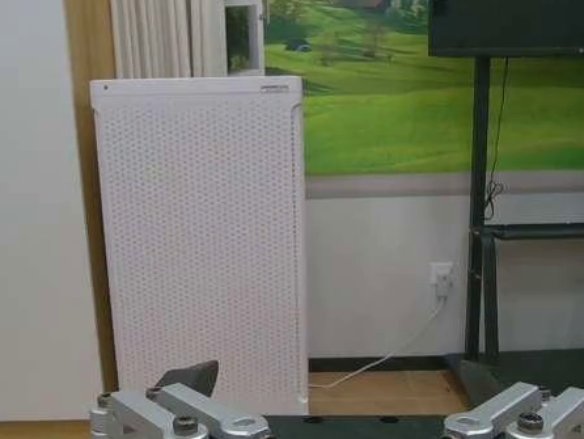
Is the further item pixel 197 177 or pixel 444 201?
pixel 444 201

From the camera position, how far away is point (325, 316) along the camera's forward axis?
77.85 inches

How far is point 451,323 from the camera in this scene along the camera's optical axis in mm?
1960

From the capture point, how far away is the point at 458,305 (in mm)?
1949

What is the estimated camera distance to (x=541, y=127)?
1.84m

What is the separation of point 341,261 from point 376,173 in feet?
1.16

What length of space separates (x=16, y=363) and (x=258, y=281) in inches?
30.49

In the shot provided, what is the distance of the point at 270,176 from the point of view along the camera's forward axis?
4.579ft

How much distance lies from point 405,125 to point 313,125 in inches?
13.01

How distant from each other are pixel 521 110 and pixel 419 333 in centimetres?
90.8

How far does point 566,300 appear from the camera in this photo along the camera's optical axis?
6.313ft

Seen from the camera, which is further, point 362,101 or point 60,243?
point 362,101

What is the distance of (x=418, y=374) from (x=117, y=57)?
1.56 m

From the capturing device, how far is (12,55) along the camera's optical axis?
141.1 cm

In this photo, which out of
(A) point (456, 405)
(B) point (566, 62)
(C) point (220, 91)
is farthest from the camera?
(B) point (566, 62)

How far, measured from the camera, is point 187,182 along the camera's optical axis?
55.44 inches

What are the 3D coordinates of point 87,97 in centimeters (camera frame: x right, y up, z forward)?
(-57.5, 34.0, 149.1)

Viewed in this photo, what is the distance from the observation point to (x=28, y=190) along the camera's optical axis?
1455 millimetres

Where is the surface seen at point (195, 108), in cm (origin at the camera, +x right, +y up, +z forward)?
(-25.1, 28.9, 138.0)

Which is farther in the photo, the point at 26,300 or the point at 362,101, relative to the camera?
the point at 362,101

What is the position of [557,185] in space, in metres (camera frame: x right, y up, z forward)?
(0.980, 0.126, 1.867)

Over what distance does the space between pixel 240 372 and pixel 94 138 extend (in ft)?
2.61

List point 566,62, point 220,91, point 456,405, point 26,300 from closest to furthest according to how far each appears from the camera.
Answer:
point 220,91 < point 26,300 < point 456,405 < point 566,62
